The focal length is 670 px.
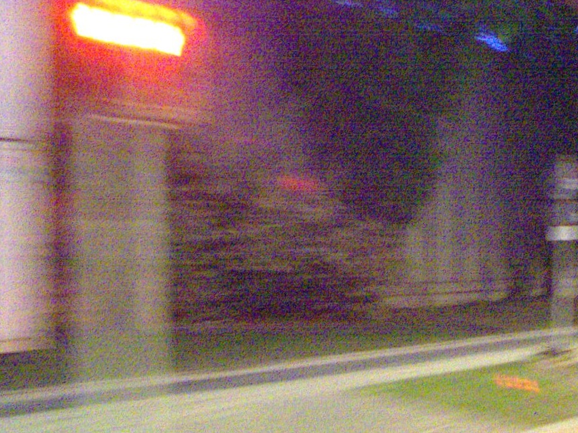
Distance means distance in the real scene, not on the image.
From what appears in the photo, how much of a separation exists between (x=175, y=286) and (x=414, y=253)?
26.4ft

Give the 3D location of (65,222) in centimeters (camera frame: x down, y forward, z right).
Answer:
(13, 1310, -408)

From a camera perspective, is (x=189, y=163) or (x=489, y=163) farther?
(x=489, y=163)

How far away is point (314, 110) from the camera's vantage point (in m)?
16.3

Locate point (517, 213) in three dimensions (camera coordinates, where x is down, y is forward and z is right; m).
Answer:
(-0.11, 21.52, 7.52)

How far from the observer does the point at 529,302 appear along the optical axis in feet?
66.6

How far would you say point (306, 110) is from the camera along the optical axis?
643 inches

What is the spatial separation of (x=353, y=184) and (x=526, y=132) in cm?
751

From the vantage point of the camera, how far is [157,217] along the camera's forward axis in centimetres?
1290

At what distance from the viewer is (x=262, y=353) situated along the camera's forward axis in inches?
388

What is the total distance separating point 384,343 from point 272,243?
3.49m

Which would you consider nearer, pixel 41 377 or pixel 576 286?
pixel 41 377

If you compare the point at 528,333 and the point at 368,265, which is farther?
the point at 368,265

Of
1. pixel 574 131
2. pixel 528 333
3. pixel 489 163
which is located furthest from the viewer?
pixel 489 163

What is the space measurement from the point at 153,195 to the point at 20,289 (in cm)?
327

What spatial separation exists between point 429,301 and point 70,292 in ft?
32.8

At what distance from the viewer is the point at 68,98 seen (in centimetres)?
1416

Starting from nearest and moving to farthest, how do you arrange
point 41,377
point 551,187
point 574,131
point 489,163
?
point 41,377 < point 551,187 < point 574,131 < point 489,163

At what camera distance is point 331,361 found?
9.55 m

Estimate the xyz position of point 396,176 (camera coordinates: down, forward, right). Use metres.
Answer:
(-0.87, 15.15, 2.45)

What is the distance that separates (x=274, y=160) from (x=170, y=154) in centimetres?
254

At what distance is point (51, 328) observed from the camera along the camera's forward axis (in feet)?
44.4

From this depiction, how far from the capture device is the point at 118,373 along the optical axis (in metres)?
8.59
